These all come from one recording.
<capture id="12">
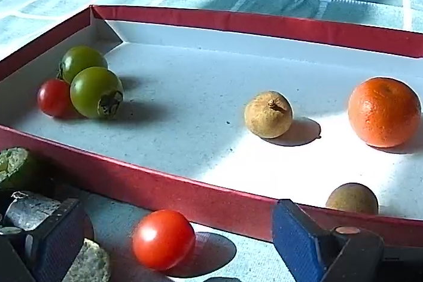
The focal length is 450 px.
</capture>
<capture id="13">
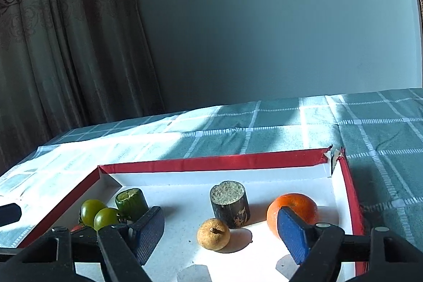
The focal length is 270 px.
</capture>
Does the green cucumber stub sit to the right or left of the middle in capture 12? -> left
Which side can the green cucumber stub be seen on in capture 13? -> left
